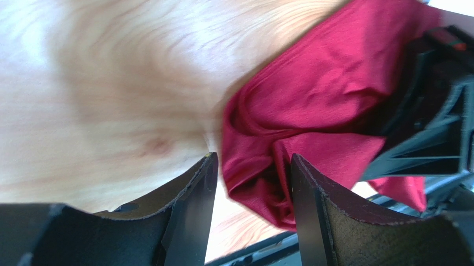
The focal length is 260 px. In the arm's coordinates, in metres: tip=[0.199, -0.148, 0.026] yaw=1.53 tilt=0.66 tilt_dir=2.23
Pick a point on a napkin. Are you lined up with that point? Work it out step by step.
Napkin: at (296, 118)
Where the gripper would land if lowered straight down: (241, 147)
Offset right in the picture ≈ 0.043 m
Offset up in the picture ≈ 0.010 m
Picture right, in the arm's axes = (cos(yaw), sin(yaw)) = (cos(1.53), sin(1.53)) = (0.041, 0.999)
Picture up, in the arm's axes = (-sin(yaw), cos(yaw)) = (-0.999, 0.041)
Move = offset right · picture right + offset up · picture up = 0.043 · (0.041, 0.999) + 0.010 · (-0.999, 0.041) = (-0.008, 0.043) m
New position = tip + move = (0.199, -0.148) + (-0.008, 0.043) = (0.191, -0.105) m
Distance to move = √((-0.008)² + 0.043²) = 0.044 m
Lined up (within 0.02 m)? 0.044 ≥ 0.02, so no
